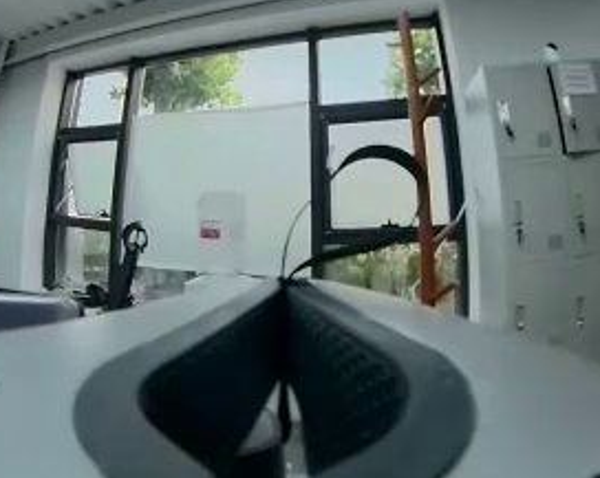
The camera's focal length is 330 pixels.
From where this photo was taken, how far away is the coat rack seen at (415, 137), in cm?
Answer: I'd estimate 72.6 cm.
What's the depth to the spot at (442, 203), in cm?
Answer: I'd say 215.0 cm.
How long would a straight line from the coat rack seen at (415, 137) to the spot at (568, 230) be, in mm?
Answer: 1114 mm
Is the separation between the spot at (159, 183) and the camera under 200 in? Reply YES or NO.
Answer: YES
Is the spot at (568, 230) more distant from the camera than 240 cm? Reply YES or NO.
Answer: NO
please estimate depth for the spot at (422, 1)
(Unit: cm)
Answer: Approximately 181.3 cm.
